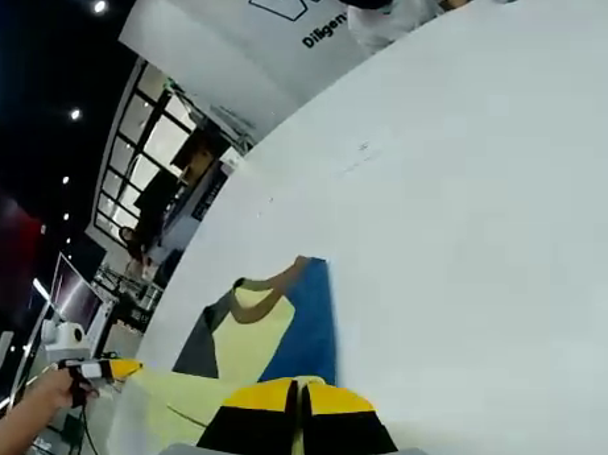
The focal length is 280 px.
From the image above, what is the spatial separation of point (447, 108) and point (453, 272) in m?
0.161

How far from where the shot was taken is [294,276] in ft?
0.809

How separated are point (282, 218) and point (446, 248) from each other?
21.8 centimetres

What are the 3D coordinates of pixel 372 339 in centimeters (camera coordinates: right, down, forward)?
(4.2, 6.6, 15.4)

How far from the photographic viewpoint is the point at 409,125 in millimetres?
245

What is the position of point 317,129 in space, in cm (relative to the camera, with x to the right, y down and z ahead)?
(2.2, -15.4, 42.2)

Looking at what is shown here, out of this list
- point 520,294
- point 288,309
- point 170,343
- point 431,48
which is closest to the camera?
point 520,294

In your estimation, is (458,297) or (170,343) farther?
(170,343)

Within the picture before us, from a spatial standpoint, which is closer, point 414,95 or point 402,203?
point 402,203

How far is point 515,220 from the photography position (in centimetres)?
12.2

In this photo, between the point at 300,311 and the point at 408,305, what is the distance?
3.64 inches

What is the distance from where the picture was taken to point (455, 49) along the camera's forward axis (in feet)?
0.830

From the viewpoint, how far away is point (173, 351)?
386 millimetres

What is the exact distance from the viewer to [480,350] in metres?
0.103

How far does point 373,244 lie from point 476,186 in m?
0.086

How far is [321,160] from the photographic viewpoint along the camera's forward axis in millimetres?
345

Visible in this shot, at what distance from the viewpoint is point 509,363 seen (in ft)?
0.289

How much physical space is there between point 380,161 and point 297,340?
17.3 centimetres

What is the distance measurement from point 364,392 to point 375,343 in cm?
3.0

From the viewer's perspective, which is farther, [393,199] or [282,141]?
[282,141]

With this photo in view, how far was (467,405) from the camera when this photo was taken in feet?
0.298

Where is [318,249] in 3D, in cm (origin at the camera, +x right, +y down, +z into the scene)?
(1.3, 2.0, 24.7)

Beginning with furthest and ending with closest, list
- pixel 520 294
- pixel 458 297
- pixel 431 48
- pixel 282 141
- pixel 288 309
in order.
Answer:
pixel 282 141, pixel 431 48, pixel 288 309, pixel 458 297, pixel 520 294
